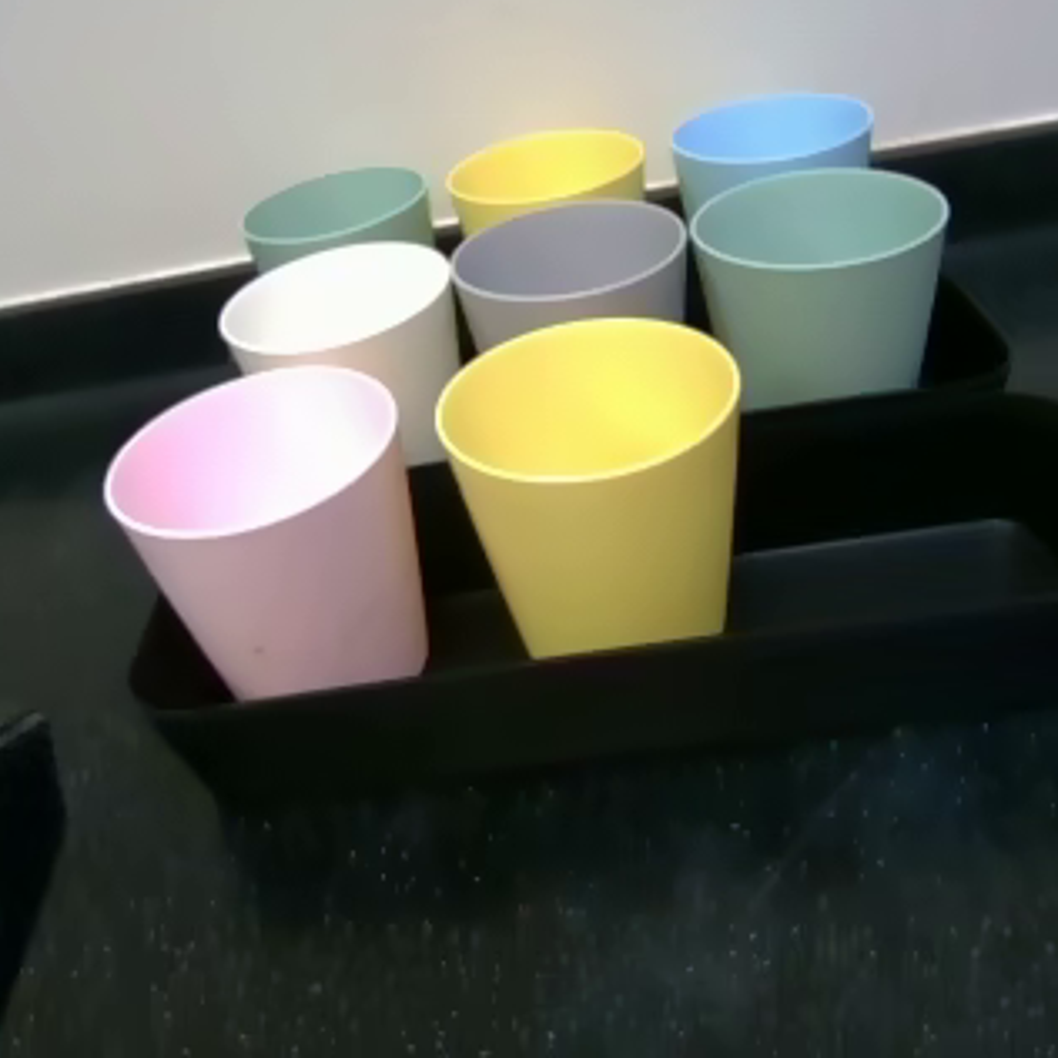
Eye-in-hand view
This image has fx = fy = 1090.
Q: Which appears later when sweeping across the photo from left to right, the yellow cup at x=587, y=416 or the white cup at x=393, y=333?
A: the yellow cup
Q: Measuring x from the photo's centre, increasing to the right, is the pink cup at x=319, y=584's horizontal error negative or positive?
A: negative
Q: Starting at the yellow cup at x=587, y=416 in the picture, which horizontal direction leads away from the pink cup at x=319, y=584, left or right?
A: right
